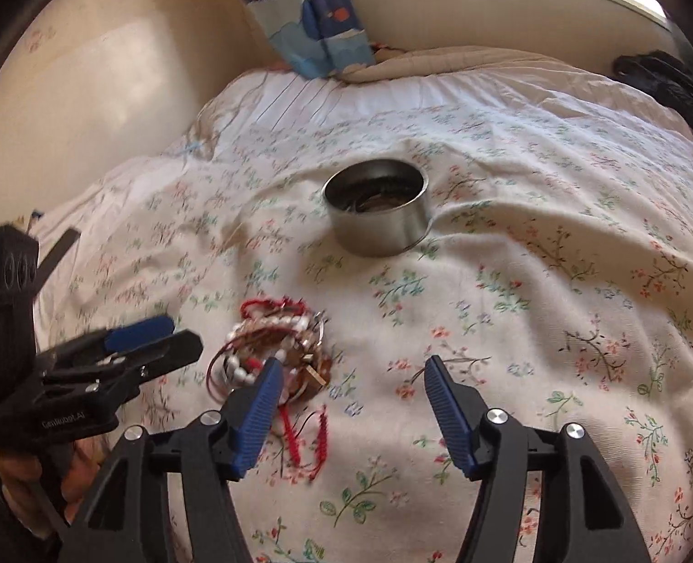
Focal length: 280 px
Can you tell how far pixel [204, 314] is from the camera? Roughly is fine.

About 23cm from the camera.

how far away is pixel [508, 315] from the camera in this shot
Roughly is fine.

17cm from the camera.

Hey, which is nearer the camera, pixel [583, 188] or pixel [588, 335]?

The nearer one is pixel [588, 335].

